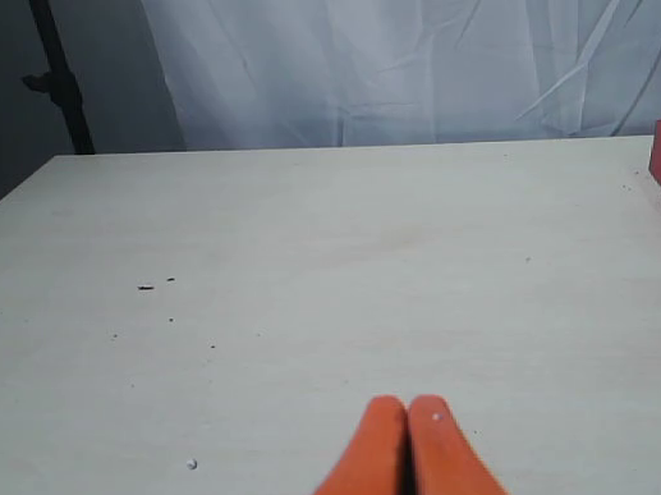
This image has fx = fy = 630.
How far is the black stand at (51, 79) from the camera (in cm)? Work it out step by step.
True size ≈ 4.9 cm
Edges: (29, 88), (71, 73)
Apparent size = √((71 - 29)² + (88 - 73)²) = 45 px
Distance from the camera = focal length · true size / apparent size = 630 · 4.9 / 45 = 68.6 cm
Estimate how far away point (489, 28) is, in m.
0.63
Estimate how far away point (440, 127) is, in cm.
69.3
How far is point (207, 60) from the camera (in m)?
0.66
